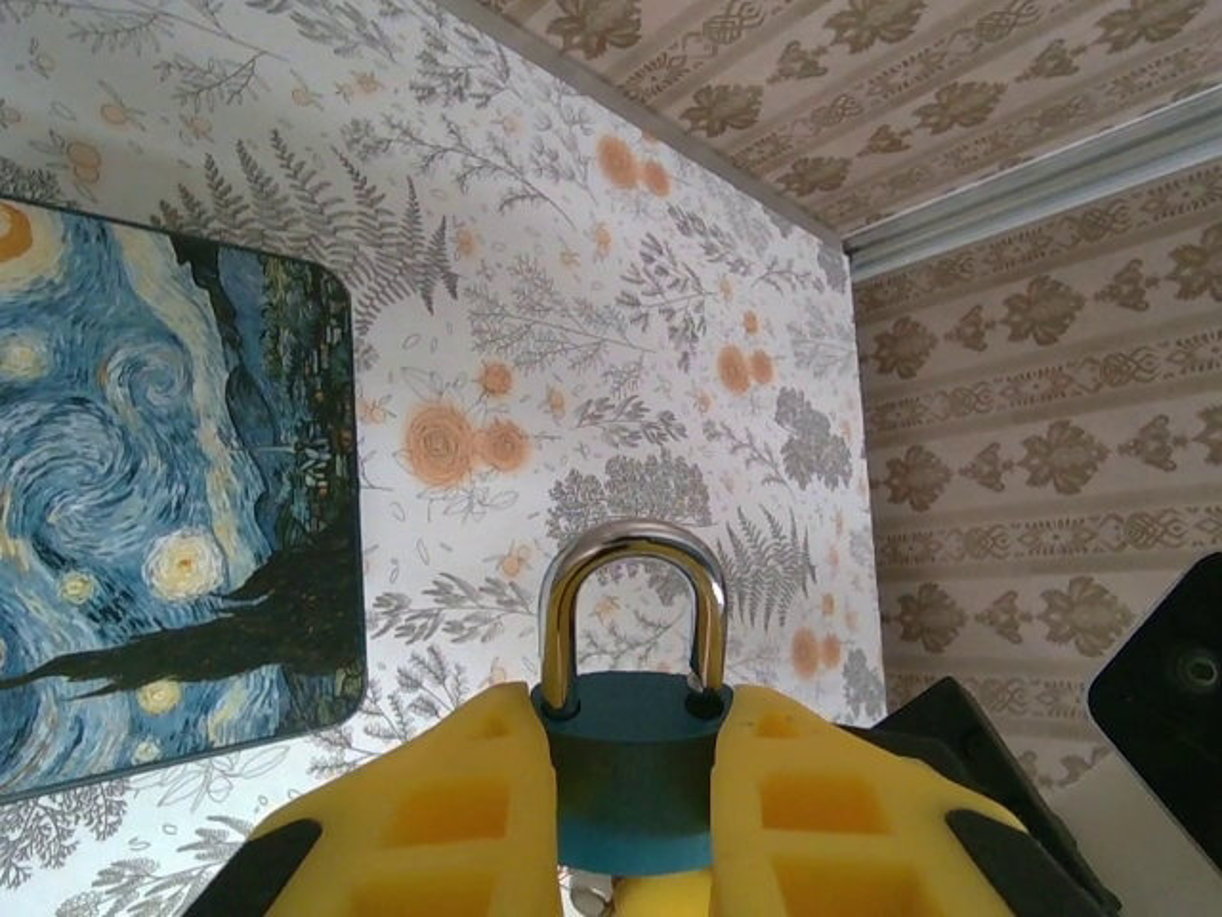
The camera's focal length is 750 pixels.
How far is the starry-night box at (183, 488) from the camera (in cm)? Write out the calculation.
Real span ≈ 17.2 cm
Opposite edges: (183, 235), (183, 761)
Apparent span = 761 - 235 = 526 px
Depth = focal length * real span / apparent span = 750 * 17.2 / 526 = 24.5 cm
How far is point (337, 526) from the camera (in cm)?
27.7
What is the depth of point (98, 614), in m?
0.22
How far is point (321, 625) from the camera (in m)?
0.27
